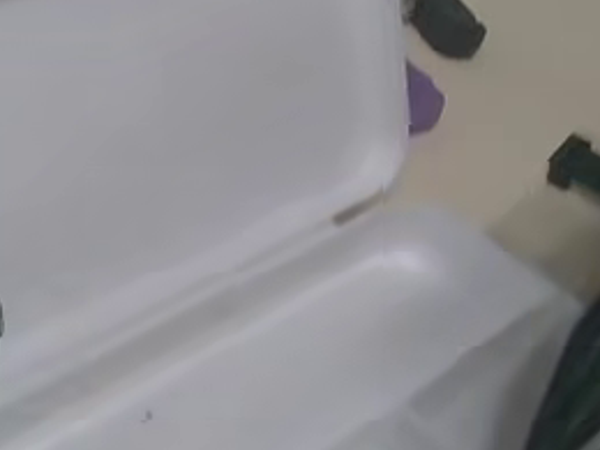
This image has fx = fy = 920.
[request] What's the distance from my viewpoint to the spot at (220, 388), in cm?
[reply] 20.9 cm.
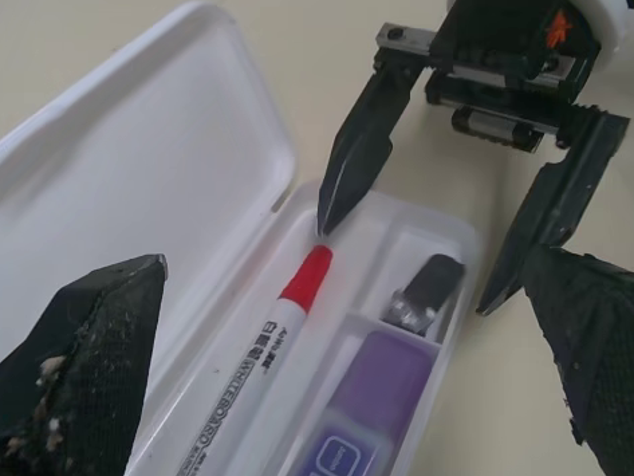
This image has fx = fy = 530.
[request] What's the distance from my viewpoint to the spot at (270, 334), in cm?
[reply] 20.3 cm.
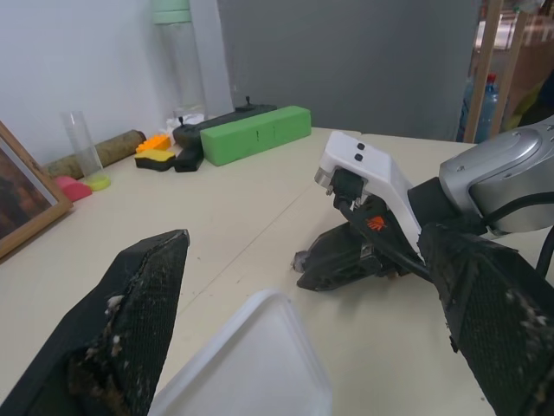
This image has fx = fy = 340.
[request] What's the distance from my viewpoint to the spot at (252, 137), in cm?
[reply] 59.6 cm.
